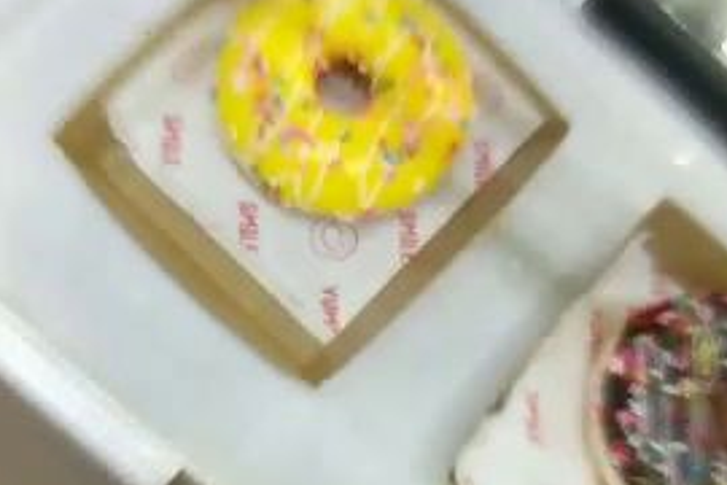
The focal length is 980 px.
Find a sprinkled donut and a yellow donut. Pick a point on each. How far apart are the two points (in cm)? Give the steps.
Sprinkled donut: at (709, 416), depth ≈ 34.8 cm
Yellow donut: at (345, 163), depth ≈ 33.3 cm
Gap across the image ≈ 16.0 cm
Depth gap = 34.8 − 33.3 = 1.5 cm
Distance = √(gap across the image² + depth gap²) = √(16.0² + 1.5²) = 16.1 cm
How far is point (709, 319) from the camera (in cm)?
35.3
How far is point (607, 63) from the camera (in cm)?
38.8
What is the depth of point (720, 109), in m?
0.18
